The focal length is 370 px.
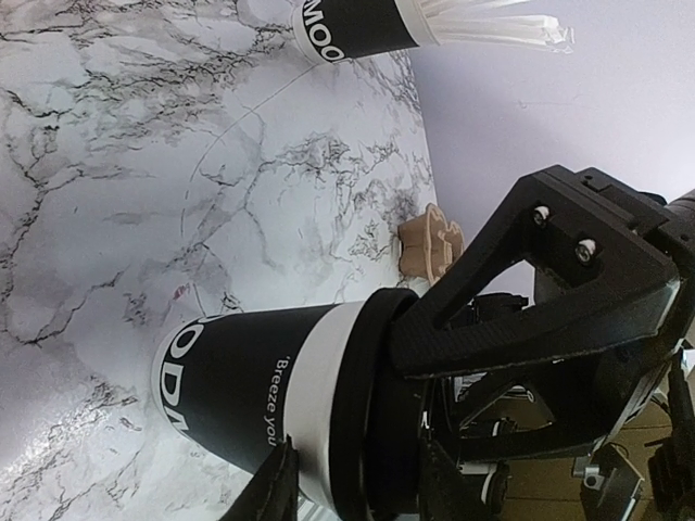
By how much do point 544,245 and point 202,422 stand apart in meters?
0.139

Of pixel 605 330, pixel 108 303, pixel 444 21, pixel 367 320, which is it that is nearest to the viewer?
pixel 605 330

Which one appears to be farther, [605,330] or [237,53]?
[237,53]

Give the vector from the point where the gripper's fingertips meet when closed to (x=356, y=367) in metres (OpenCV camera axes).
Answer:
(0.000, -0.026, 0.004)

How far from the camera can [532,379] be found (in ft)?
0.500

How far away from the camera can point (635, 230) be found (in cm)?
8.7

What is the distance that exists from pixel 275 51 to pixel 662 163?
0.655 metres

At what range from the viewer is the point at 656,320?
0.075 metres

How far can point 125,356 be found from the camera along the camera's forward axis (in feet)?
0.457

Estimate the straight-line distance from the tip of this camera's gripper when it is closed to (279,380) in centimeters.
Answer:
3.4

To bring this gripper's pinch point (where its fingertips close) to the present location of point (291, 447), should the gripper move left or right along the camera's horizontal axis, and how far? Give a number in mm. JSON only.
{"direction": "left", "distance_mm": 18}

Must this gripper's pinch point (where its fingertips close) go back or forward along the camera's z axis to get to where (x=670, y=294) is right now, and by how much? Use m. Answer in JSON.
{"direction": "back", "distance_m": 0.024}

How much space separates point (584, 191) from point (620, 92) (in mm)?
616

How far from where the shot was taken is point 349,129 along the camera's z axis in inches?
13.46

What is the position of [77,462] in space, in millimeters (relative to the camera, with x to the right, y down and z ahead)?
(-117, 82, 109)

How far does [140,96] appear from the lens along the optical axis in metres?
0.147

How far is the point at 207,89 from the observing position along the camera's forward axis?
7.34 inches

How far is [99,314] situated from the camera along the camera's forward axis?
130 mm

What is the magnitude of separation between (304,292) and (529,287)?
0.523 metres

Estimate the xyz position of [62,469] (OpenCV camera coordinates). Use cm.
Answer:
(-12.0, 8.3, 10.2)

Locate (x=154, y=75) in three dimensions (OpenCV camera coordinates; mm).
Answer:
(-104, -100, 153)

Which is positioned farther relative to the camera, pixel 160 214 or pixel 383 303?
pixel 160 214

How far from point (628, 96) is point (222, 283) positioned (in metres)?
0.697

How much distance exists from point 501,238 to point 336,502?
0.093m

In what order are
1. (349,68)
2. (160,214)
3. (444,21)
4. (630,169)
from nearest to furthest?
(160,214), (444,21), (349,68), (630,169)

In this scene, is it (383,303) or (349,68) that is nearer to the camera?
(383,303)

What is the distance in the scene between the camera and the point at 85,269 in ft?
0.411
